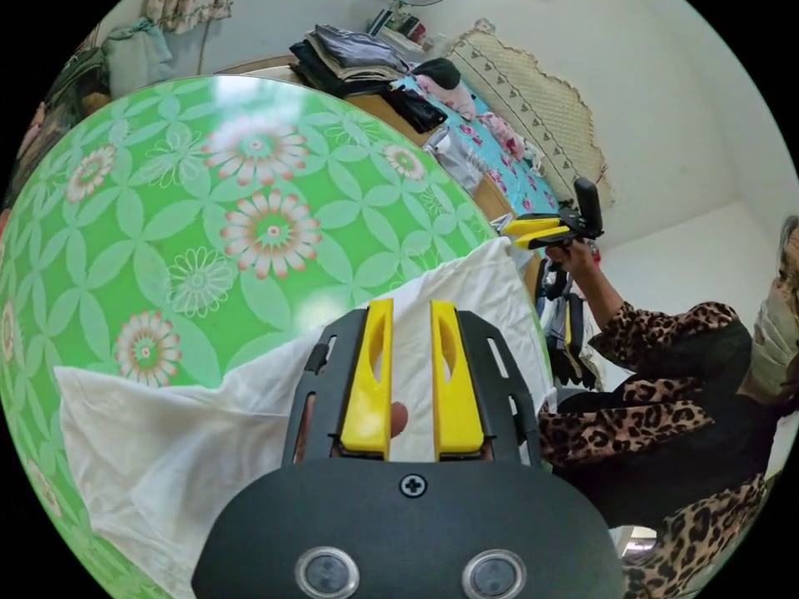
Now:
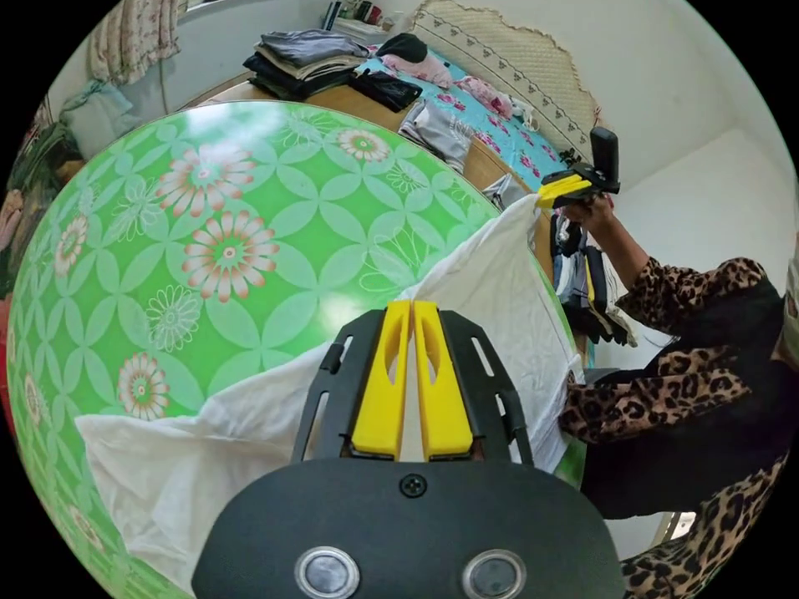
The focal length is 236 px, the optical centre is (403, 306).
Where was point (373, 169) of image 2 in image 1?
[410, 186]
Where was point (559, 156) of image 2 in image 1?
[558, 204]
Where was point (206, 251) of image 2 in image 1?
[249, 222]
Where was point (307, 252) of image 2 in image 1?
[347, 249]
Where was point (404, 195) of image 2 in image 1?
[433, 217]
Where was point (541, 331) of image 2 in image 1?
[526, 360]
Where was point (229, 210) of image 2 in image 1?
[278, 188]
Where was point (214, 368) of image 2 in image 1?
[237, 342]
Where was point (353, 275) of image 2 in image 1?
[385, 280]
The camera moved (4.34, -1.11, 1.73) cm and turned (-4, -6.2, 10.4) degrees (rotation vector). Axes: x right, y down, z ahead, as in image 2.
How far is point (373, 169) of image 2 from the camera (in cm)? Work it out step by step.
Match in image 1: (410, 186)
Lens distortion: too large to triangulate
Depth ≈ 23.7 cm
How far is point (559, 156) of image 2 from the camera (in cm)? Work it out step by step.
Match in image 1: (558, 204)
Lens distortion: too large to triangulate
Depth ≈ 139.5 cm
